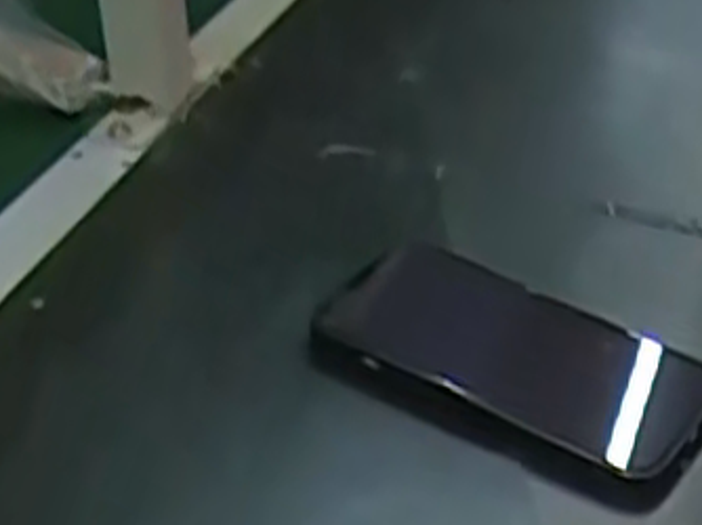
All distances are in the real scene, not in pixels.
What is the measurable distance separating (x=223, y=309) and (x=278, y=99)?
0.165 meters

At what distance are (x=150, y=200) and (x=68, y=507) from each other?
0.666ft

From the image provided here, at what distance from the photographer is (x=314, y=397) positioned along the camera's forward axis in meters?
0.531

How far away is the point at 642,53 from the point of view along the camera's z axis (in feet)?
2.747

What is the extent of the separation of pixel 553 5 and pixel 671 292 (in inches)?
12.98

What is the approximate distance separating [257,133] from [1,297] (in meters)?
0.170

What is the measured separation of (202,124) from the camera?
68.6 centimetres

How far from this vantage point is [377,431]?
515 millimetres

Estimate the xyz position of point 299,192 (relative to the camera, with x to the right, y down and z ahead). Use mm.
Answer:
(-24, -33, 653)

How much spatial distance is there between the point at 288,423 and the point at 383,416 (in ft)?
0.116

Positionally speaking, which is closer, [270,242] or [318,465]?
[318,465]

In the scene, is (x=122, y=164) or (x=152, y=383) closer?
(x=152, y=383)

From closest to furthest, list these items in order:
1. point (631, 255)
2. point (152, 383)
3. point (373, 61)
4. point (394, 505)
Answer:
1. point (394, 505)
2. point (152, 383)
3. point (631, 255)
4. point (373, 61)

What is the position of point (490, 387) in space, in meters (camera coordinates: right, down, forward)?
(0.059, 0.053, 0.588)

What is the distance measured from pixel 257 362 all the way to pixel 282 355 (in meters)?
0.011

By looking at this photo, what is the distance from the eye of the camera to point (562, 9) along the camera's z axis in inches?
33.96

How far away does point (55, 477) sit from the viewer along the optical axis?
49.5 centimetres

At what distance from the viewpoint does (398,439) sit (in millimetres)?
513

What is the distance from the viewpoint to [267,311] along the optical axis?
0.584 m

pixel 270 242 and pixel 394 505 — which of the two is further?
pixel 270 242

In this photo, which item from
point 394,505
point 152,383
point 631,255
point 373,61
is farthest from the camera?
point 373,61

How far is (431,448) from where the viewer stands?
51.0cm

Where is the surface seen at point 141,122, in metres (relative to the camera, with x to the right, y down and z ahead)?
(-0.101, -0.068, 0.685)
